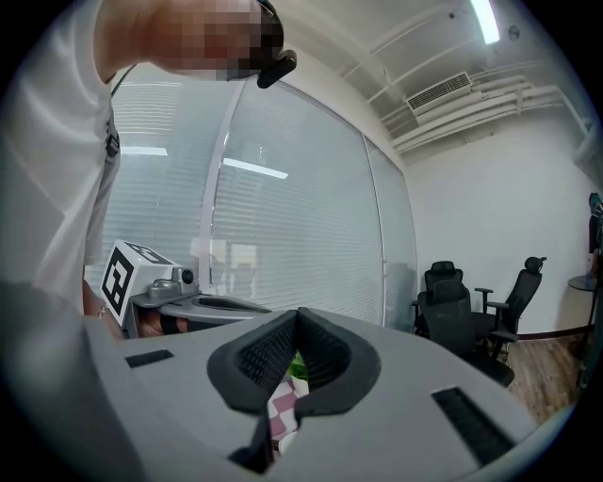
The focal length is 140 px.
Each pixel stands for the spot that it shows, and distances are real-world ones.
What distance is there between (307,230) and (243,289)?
1.139 feet

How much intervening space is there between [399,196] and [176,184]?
1849 millimetres

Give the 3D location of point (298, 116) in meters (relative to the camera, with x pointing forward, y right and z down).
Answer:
(0.689, -0.022, -0.716)

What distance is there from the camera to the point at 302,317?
96mm

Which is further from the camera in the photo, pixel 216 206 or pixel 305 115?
pixel 305 115

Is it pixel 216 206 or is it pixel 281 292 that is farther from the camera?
pixel 281 292

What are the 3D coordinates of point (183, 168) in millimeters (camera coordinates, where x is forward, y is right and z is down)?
(370, -399, -236)

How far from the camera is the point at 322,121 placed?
808mm

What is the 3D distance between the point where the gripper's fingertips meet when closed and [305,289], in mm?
494

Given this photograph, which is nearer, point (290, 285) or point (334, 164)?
point (290, 285)

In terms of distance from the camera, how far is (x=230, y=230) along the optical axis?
441 millimetres

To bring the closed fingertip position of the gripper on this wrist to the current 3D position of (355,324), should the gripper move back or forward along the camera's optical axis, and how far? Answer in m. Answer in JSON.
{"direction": "back", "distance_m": 0.027}

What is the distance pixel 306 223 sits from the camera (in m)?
0.616

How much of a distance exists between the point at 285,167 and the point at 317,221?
0.945 feet

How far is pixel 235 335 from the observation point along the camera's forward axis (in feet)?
0.218

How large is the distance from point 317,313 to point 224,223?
439mm

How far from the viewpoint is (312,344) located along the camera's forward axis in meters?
0.084

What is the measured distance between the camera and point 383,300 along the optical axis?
93.7 cm

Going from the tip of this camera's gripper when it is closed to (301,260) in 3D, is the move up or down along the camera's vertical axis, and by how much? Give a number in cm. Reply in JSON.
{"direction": "down", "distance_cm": 3.8}

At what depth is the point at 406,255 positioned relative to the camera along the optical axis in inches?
51.17

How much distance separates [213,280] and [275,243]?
0.810ft

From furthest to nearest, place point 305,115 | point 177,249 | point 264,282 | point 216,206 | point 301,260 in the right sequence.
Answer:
point 305,115 → point 301,260 → point 264,282 → point 216,206 → point 177,249

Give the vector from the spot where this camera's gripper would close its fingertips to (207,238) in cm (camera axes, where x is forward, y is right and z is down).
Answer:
(29.1, -28.5, -5.1)

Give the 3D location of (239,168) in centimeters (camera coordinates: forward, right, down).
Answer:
(47.8, -23.2, -26.2)

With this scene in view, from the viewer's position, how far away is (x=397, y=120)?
1.525 meters

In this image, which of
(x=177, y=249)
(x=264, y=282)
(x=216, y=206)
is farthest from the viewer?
(x=264, y=282)

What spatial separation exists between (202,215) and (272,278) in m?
0.320
